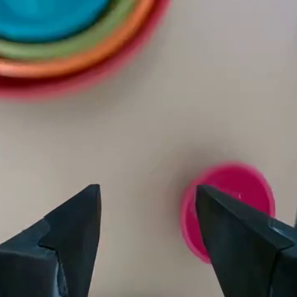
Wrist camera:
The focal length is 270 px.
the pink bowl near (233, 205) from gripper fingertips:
1.4 in.
